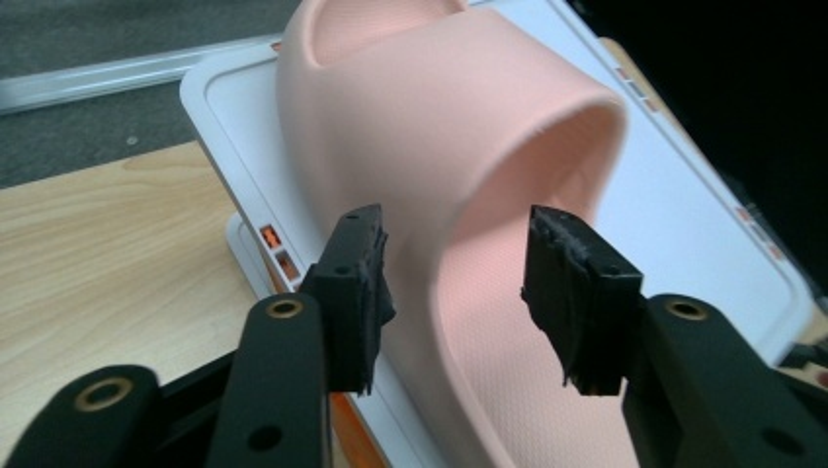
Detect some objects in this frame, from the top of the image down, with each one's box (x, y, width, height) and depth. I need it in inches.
- pink slide sandal: [277, 0, 358, 466], 5.4 in
- white plastic box: [182, 0, 628, 466], 9.1 in

